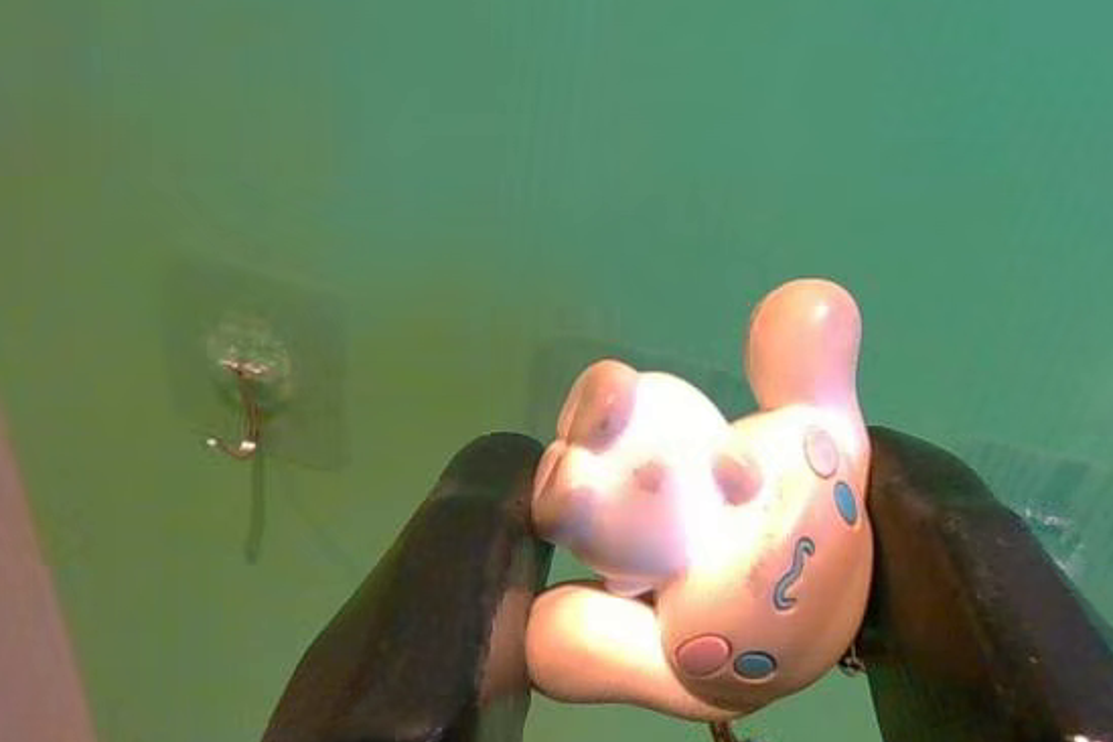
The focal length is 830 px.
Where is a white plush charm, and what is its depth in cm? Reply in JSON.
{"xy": [726, 536], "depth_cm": 8.3}
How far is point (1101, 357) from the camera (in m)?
0.163
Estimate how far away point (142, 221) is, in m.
0.206
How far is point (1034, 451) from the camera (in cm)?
17.6
